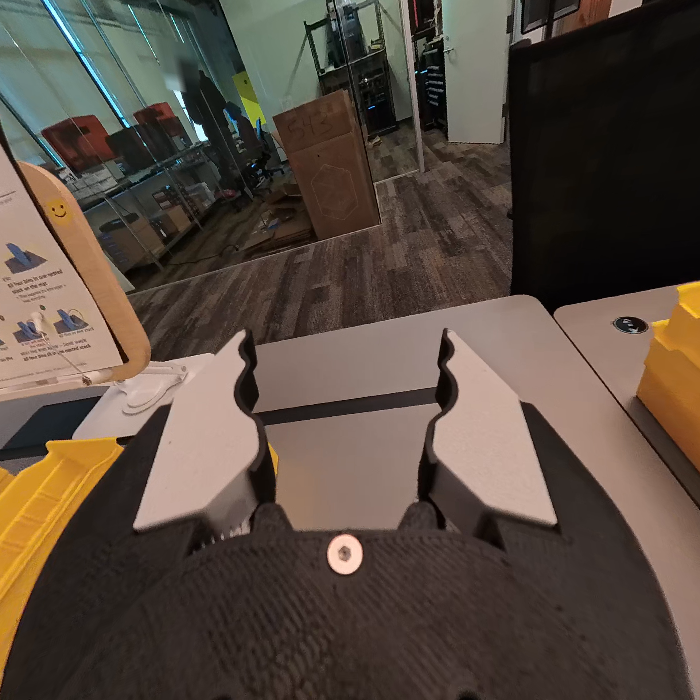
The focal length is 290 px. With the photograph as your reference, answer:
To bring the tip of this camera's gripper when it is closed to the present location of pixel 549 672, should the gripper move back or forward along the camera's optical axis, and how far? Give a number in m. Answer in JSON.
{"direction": "back", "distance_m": 0.115}

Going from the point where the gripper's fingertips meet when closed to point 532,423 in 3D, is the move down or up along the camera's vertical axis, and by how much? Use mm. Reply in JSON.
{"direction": "down", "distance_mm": 33}

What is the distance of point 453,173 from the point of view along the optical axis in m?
3.044

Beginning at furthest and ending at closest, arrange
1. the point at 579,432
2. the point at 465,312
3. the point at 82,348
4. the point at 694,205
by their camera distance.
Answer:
the point at 694,205, the point at 465,312, the point at 82,348, the point at 579,432

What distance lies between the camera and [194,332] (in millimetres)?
2158

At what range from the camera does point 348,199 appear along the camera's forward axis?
2.454m

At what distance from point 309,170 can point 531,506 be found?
2707mm

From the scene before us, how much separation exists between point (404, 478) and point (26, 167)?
47.6 centimetres

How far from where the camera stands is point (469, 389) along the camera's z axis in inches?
3.62

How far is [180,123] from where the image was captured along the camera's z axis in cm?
422.7

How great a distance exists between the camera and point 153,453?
2.84 inches

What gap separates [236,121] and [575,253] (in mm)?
5532

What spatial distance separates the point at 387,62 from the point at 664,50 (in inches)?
232.75

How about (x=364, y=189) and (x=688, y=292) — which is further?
(x=364, y=189)

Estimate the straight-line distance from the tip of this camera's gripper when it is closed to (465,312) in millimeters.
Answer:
362

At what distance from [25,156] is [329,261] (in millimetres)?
3315

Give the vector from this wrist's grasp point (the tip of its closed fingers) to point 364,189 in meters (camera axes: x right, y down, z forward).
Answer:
(0.119, -1.301, 2.245)

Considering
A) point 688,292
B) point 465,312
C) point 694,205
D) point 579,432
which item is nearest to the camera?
point 688,292

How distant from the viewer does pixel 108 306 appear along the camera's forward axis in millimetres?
325

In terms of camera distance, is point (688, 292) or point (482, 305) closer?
point (688, 292)

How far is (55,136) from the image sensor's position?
283.8 centimetres

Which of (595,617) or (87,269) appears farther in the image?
(87,269)

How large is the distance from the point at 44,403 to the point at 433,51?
552.5 cm

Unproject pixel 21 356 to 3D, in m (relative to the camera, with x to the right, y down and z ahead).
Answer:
(-0.405, 0.008, 0.363)

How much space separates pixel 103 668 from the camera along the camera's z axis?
3.9 centimetres

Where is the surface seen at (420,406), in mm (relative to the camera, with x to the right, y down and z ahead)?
(87, 70, 364)

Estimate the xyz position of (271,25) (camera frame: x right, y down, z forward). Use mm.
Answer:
(-1260, -5227, 4733)
